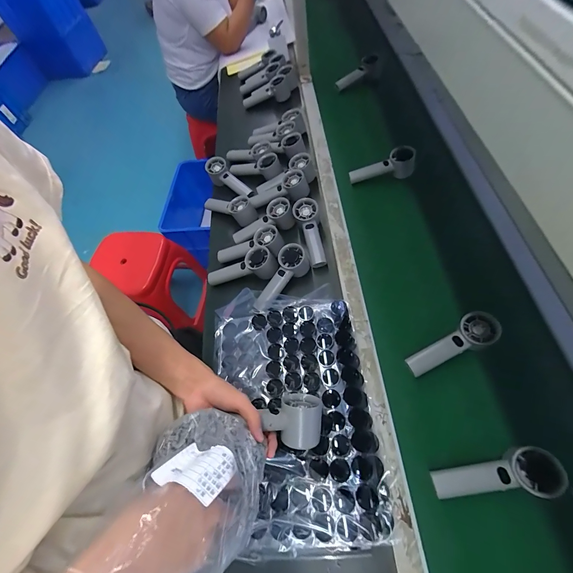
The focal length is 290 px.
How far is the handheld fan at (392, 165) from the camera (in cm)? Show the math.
Opposite edges: (349, 172), (415, 165)
True size ≈ 17.0 cm
Apparent size = √((415 - 349)² + (172 - 165)²) = 66 px
Distance from the camera = focal length · true size / apparent size = 290 · 17.0 / 66 = 74.7 cm
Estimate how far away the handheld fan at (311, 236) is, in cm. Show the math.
Opposite edges: (301, 198), (325, 265)
True size ≈ 16.4 cm
Apparent size = √((325 - 301)² + (265 - 198)²) = 71 px
Distance from the camera = focal length · true size / apparent size = 290 · 16.4 / 71 = 67.0 cm
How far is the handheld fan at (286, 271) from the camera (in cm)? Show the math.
Opposite edges: (295, 243), (262, 310)
True size ≈ 16.2 cm
Apparent size = √((295 - 262)² + (310 - 243)²) = 75 px
Distance from the camera = focal length · true size / apparent size = 290 · 16.2 / 75 = 62.6 cm
